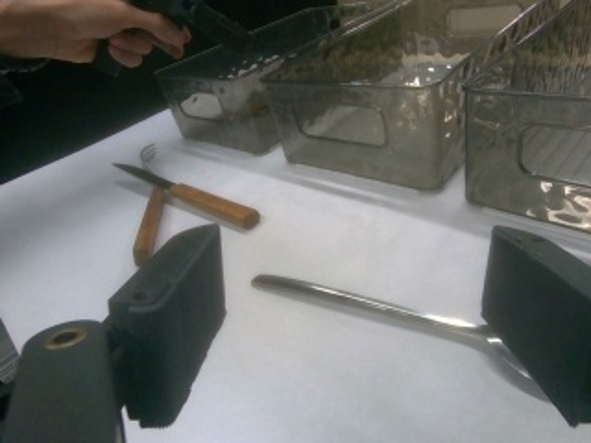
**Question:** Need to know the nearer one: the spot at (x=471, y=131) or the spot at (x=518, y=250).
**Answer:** The spot at (x=518, y=250).

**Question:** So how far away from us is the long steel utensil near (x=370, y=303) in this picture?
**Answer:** 207 millimeters.

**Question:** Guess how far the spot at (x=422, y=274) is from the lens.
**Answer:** 217 millimeters.

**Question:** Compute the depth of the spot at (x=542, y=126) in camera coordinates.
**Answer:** 190 millimeters.

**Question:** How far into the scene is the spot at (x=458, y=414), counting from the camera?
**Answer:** 153 millimeters.

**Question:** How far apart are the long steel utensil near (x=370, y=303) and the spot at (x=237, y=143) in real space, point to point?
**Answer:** 251 millimeters.

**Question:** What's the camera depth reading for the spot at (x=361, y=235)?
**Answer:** 257 millimeters.

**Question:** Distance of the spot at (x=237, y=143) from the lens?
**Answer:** 405 millimeters.

